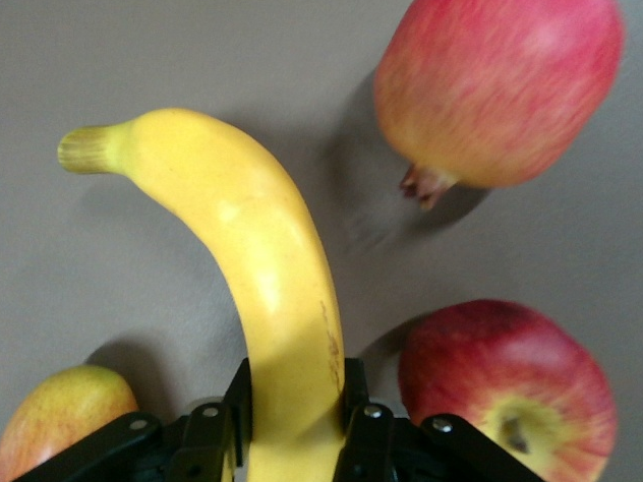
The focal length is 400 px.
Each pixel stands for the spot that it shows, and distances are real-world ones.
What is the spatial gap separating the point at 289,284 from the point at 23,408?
13.2cm

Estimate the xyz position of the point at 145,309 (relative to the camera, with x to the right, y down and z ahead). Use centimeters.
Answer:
(-8.8, 3.5, 19.8)

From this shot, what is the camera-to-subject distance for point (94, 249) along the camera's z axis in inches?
7.80

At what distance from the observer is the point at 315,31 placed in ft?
0.59

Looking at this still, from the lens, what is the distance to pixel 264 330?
0.12 m

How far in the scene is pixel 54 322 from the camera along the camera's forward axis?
7.99 inches

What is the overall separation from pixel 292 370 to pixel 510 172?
0.09 meters

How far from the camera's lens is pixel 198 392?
0.20 m

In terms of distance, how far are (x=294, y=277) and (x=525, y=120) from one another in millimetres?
81

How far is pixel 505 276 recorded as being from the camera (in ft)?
0.59

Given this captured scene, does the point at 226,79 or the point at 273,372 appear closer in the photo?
the point at 273,372

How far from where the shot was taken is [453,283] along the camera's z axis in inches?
7.18

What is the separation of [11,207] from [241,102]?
0.13 m

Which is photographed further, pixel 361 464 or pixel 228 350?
pixel 228 350

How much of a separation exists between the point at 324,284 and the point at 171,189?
0.188 feet

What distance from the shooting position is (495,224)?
179mm

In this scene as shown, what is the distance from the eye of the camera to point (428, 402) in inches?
4.99

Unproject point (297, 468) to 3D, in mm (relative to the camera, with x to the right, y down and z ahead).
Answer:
(-8, 76, 129)

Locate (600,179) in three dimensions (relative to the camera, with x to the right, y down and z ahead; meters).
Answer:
(0.124, -0.027, 0.173)

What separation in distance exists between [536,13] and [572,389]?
0.11 m

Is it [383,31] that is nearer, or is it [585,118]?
[585,118]

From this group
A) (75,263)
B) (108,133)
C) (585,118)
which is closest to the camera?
(585,118)

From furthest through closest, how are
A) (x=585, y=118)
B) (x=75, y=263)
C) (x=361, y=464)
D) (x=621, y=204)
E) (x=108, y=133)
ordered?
1. (x=75, y=263)
2. (x=621, y=204)
3. (x=108, y=133)
4. (x=585, y=118)
5. (x=361, y=464)
